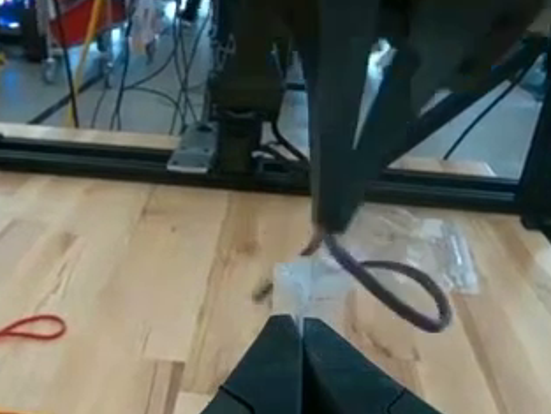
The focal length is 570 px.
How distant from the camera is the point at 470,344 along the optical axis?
18.30 inches

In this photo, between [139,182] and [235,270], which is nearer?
[235,270]

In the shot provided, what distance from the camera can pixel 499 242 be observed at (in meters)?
0.64

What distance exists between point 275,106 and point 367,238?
18.2cm

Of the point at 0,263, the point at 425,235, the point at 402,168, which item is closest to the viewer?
the point at 0,263

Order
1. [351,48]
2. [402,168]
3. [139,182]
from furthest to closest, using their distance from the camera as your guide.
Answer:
[402,168], [139,182], [351,48]

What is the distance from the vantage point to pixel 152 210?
641 mm

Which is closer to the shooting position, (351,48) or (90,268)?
(351,48)

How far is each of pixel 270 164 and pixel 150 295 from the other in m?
0.29

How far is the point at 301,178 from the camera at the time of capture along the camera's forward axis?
0.71m

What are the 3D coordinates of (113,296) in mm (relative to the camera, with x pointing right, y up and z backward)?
(-141, -78, -482)

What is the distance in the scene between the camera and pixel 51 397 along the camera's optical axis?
36.7 centimetres

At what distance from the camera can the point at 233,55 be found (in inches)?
24.13

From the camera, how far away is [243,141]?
2.282 feet

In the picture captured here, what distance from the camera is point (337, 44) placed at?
0.504 ft

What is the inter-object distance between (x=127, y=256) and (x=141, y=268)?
0.03 metres

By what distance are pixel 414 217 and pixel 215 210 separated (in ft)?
0.76

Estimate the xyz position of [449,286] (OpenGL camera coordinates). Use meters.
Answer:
(0.164, -0.076, -0.547)

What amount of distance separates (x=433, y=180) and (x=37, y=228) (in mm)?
486

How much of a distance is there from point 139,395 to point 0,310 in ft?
0.52

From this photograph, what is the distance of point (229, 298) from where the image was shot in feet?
1.62

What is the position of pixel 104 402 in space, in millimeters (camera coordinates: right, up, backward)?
(-115, -131, -368)

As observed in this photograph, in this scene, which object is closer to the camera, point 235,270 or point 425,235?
point 235,270
